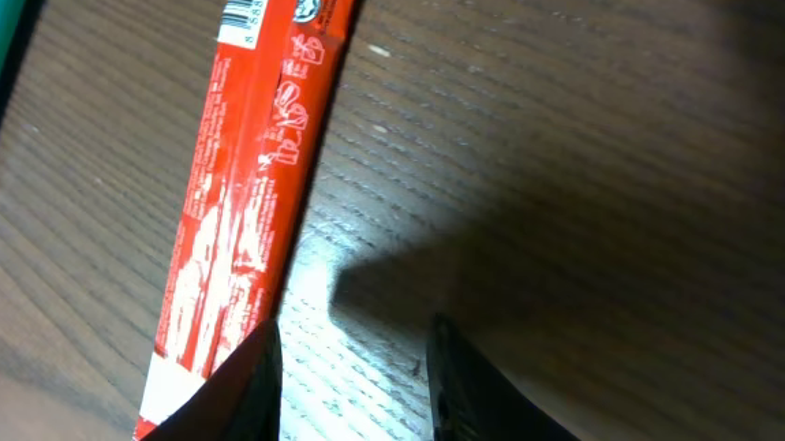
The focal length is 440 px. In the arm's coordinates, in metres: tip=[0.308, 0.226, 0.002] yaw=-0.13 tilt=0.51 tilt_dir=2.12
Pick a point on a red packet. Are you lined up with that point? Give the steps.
Red packet: pixel (286, 19)
Going straight down, the gripper lands at: (364, 332)
Error right in the picture ≈ -0.015 m
Error up in the picture ≈ 0.073 m
Picture right, in the arm's axes = (cos(yaw), sin(yaw)) = (cos(-0.13), sin(-0.13)) = (0.992, -0.130)
Picture up, in the arm's axes = (-sin(yaw), cos(yaw)) = (0.130, 0.992)
Move = error right * picture right + error up * picture up = -0.015 * (0.992, -0.130) + 0.073 * (0.130, 0.992) = (-0.005, 0.074) m
Target = tip + move = (0.308, 0.226) + (-0.005, 0.074) = (0.303, 0.300) m
Distance to move = sqrt((-0.005)^2 + 0.074^2) = 0.074 m
Lined up (within 0.02 m)? 0.074 >= 0.02, so no
